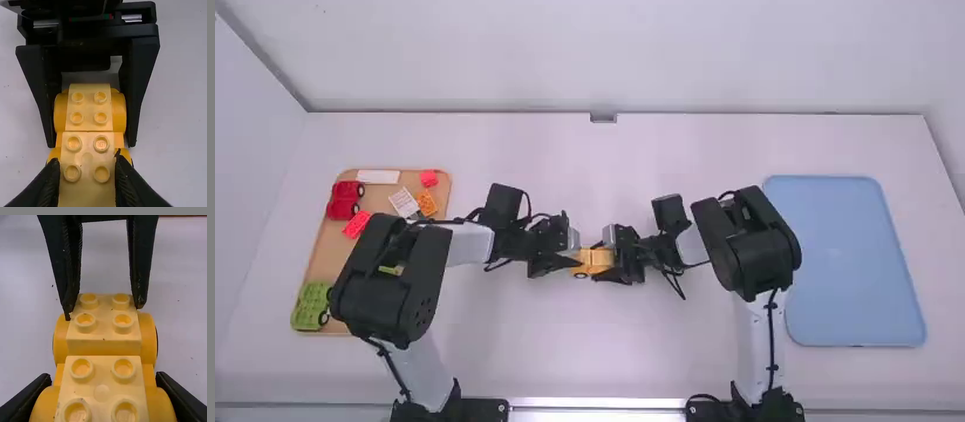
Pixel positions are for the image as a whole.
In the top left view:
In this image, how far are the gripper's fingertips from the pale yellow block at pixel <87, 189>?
13 millimetres.
